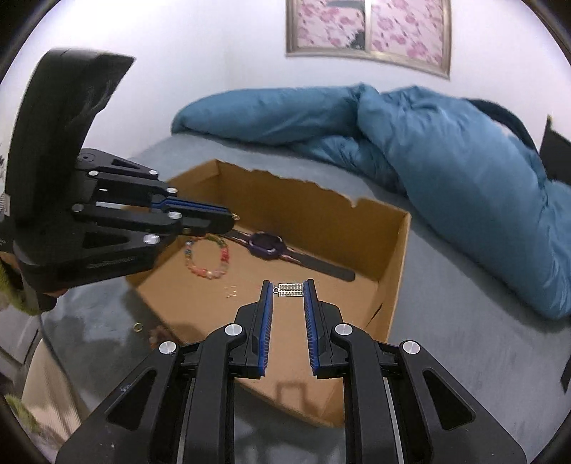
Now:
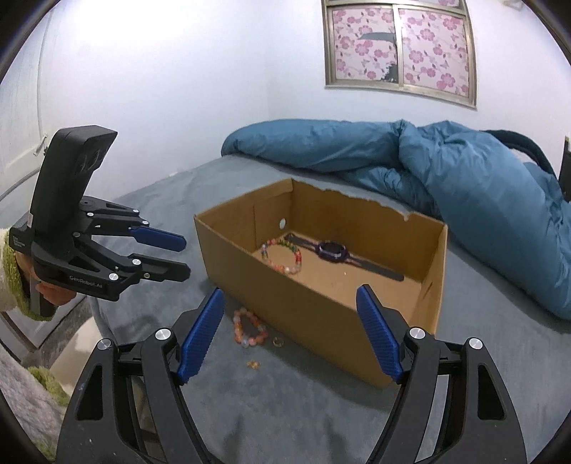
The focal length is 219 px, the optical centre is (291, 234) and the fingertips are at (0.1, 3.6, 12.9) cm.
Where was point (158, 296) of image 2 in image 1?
[87, 313]
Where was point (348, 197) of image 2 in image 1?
[279, 179]
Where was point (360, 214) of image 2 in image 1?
[297, 198]
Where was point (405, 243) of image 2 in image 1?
[356, 235]
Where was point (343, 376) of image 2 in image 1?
[269, 410]
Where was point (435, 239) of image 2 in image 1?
[395, 230]
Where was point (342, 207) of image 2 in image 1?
[275, 191]
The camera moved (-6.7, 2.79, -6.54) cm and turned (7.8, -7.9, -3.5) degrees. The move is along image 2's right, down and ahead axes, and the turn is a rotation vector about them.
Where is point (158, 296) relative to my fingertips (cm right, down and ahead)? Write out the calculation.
In image 1: (87, 313)
Lens distortion: too large to triangulate
Estimated depth: about 27.6 cm
Right of the camera: about -20.0 cm
Down from the camera: about 9.4 cm
Offset = (right, down, depth) - fingertips = (-20.0, 9.4, 27.6) - (0.1, 3.6, 12.9) = (-20.1, 5.8, 14.7) cm
Would closing now pinch that exact spot? no
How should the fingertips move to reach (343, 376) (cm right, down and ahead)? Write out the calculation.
In image 1: (269, 410)
Lens distortion: too large to triangulate
Estimated depth: about 19.6 cm
Right of the camera: about 5.6 cm
Down from the camera: about 15.3 cm
Offset = (right, down, depth) - fingertips = (5.6, 15.3, 19.6) - (0.1, 3.6, 12.9) = (5.5, 11.7, 6.7) cm
Would closing now pinch that exact spot? no
